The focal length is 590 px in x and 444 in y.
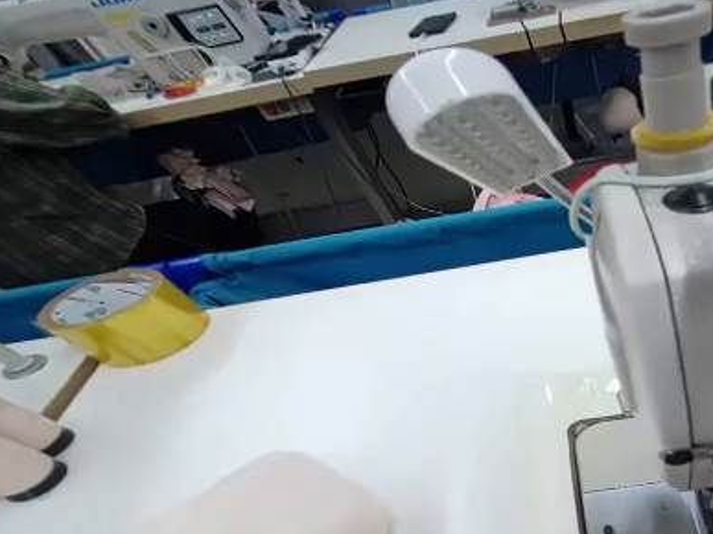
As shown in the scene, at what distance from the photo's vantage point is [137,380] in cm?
54.0

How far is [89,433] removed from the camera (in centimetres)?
49.8

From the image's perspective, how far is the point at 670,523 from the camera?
0.734 feet

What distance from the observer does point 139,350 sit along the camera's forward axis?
0.557m

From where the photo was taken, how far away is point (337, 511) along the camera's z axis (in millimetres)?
279

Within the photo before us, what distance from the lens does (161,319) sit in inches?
21.57

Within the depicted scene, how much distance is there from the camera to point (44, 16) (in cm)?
154.6

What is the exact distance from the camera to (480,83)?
0.439 feet
